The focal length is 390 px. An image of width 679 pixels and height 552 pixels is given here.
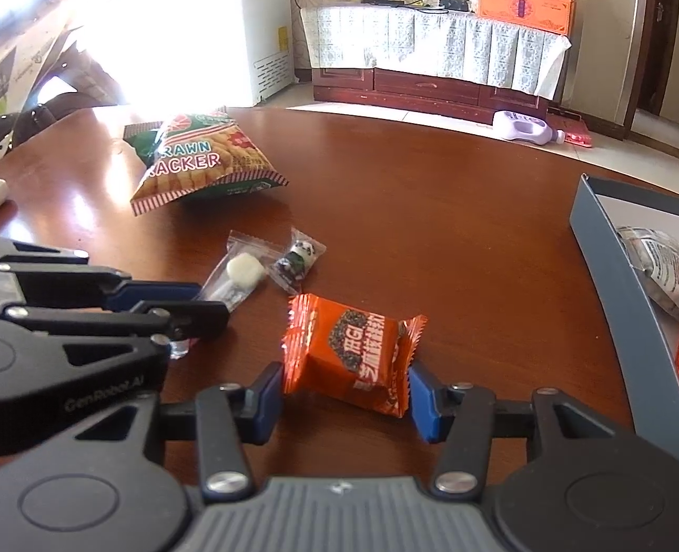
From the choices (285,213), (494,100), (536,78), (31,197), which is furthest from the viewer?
(494,100)

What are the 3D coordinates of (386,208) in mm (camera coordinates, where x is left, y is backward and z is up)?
(-34, -282, 49)

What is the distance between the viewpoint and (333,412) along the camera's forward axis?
16.7 centimetres

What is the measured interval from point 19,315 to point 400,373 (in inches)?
5.33

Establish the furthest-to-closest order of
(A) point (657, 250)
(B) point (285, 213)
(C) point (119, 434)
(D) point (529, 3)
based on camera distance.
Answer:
(D) point (529, 3), (B) point (285, 213), (A) point (657, 250), (C) point (119, 434)

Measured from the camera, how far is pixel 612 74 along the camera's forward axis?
149.6cm

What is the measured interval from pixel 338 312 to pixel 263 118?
1.207 ft

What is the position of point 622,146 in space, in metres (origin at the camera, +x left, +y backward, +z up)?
(-1.522, -1.605, 0.702)

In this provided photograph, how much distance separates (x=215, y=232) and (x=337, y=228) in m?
0.087

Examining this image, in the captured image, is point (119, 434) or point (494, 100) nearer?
point (119, 434)

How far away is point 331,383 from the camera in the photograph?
0.129 metres

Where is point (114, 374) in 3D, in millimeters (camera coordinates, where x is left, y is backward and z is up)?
(69, -103, -30)

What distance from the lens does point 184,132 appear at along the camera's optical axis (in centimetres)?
26.0

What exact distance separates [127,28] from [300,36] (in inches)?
41.02

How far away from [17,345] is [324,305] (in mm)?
110

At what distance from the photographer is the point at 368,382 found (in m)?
0.126

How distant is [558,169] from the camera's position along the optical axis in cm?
33.6

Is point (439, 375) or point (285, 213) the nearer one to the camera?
point (439, 375)

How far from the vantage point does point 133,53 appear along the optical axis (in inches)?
69.51

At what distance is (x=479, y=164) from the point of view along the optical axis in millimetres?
337

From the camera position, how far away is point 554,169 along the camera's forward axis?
33.4 cm

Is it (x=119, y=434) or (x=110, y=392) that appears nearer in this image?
(x=119, y=434)

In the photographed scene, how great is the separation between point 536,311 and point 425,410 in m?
0.136
